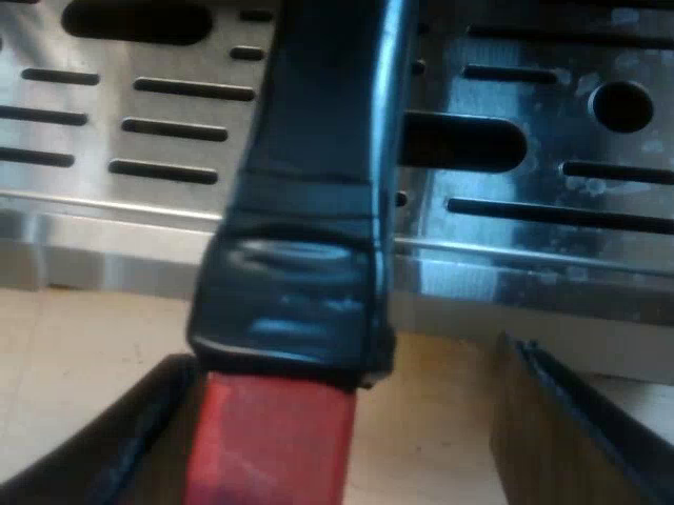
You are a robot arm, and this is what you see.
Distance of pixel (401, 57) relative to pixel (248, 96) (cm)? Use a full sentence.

The estimated distance from pixel (401, 57) to pixel (248, 96) is 12.7 centimetres.

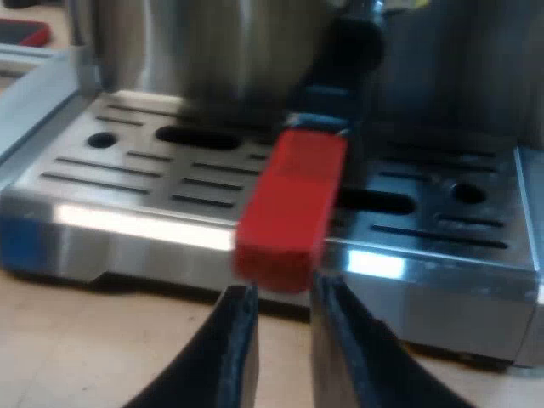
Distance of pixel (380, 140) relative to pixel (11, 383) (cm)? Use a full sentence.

The estimated distance from pixel (380, 140) to pixel (11, 383) is 24.6 centimetres.

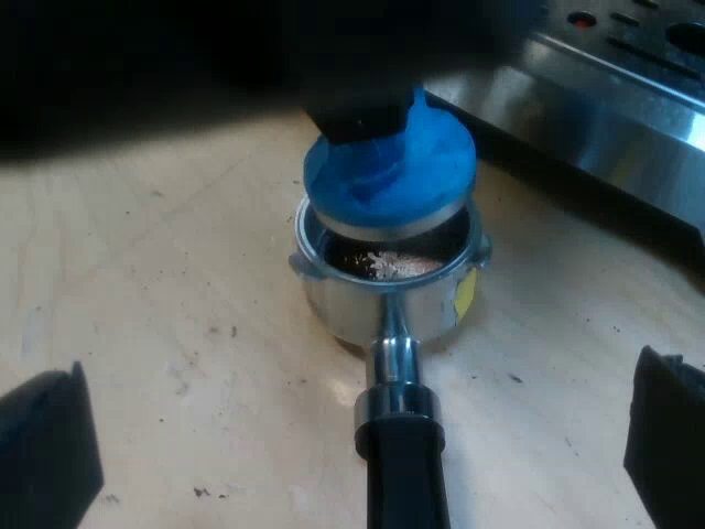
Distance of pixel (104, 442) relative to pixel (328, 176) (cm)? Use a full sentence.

The estimated distance from pixel (104, 442) to pixel (328, 176) is 10.9 centimetres.

